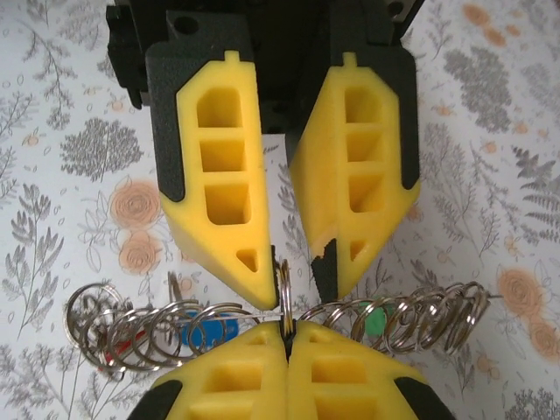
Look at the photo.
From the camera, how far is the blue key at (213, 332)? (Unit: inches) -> 8.9
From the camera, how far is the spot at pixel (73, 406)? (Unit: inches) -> 8.4
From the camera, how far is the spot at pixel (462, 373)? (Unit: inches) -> 10.6
